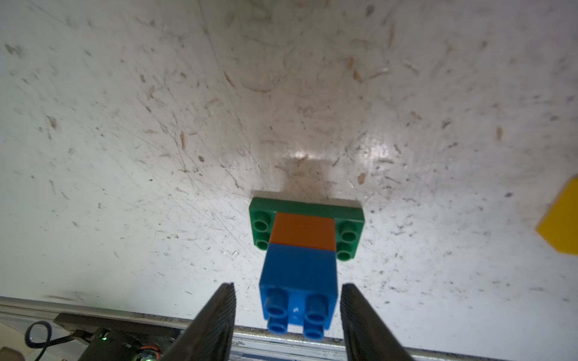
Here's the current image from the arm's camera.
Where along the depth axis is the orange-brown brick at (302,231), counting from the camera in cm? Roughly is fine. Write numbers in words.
Ten centimetres.

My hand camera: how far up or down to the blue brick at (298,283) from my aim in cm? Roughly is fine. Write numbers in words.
Two centimetres up.

